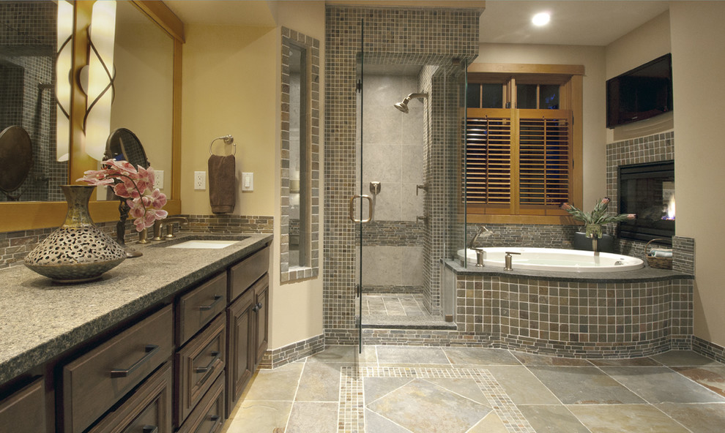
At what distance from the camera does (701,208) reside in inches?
98.6

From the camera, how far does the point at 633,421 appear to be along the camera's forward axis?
1717 millimetres

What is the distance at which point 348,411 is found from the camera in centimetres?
181

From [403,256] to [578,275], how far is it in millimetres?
1838

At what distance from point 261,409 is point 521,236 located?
2850 millimetres

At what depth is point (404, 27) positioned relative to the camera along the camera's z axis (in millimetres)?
2682

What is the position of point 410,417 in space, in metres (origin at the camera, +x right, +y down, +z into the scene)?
(0.23, 0.97, 1.76)

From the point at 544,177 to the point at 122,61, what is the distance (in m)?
3.55

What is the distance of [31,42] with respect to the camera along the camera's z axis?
3.95 feet

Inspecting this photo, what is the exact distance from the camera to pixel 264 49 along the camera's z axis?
228 centimetres

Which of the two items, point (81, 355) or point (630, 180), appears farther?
point (630, 180)

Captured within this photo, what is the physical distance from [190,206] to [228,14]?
1190 mm

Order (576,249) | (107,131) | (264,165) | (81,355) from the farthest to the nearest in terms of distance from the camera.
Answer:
(576,249)
(264,165)
(107,131)
(81,355)

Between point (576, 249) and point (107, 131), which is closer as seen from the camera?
point (107, 131)

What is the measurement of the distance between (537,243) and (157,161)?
333 cm

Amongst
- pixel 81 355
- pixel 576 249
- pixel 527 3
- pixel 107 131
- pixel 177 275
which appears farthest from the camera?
pixel 576 249

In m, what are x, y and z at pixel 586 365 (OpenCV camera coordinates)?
(1.44, 0.96, 2.35)

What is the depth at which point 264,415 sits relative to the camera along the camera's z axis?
1.77m

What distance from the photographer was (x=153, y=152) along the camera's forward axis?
2.04 metres

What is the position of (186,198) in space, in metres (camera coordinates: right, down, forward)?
(-1.13, -0.12, 2.33)

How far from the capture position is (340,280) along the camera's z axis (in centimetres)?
261

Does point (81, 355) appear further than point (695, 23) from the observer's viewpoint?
No

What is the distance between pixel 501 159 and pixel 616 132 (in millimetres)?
1087
